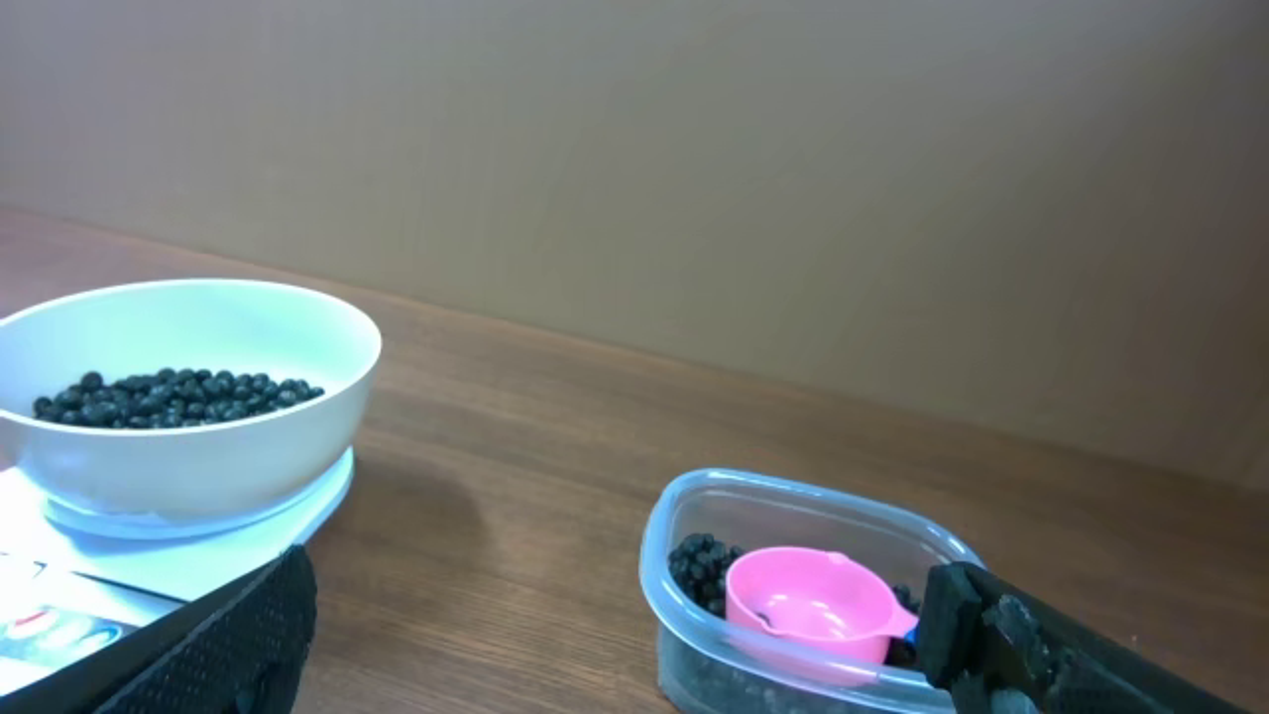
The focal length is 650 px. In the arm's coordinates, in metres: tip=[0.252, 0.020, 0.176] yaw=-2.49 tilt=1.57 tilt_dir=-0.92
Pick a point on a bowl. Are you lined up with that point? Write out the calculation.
Bowl: pixel (201, 475)
Where the gripper would land if lowered straight down: below the image
Error right in the image: about -0.159 m
Error up in the image: about 0.143 m
Image right, in the arm's axes = (cos(yaw), sin(yaw)) = (cos(-2.49), sin(-2.49)) = (-0.795, -0.606)
Image up, in the arm's axes = (-sin(yaw), cos(yaw)) = (0.606, -0.795)
Move = error right * image right + error up * image up = -0.159 * (-0.795, -0.606) + 0.143 * (0.606, -0.795) = (0.213, -0.017) m
Goal = tip + move = (0.252, 0.020) + (0.213, -0.017) = (0.465, 0.003) m
Length of the move = sqrt(0.213^2 + (-0.017)^2) = 0.214 m
Lined up (within 0.02 m)? 0.214 >= 0.02, so no
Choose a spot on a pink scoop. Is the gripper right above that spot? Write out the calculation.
Pink scoop: pixel (807, 595)
Where the gripper would land if lowered straight down: below the image
Error right in the image: about 0.114 m
Error up in the image: about 0.164 m
Image right, in the arm's axes = (cos(yaw), sin(yaw)) = (cos(-2.49), sin(-2.49)) = (-0.795, -0.606)
Image up, in the arm's axes = (-sin(yaw), cos(yaw)) = (0.606, -0.795)
Move = error right * image right + error up * image up = 0.114 * (-0.795, -0.606) + 0.164 * (0.606, -0.795) = (0.009, -0.199) m
Goal = tip + move = (0.252, 0.020) + (0.009, -0.199) = (0.261, -0.179) m
Length of the move = sqrt(0.009^2 + (-0.199)^2) = 0.199 m
Lined up (within 0.02 m)? 0.199 >= 0.02, so no
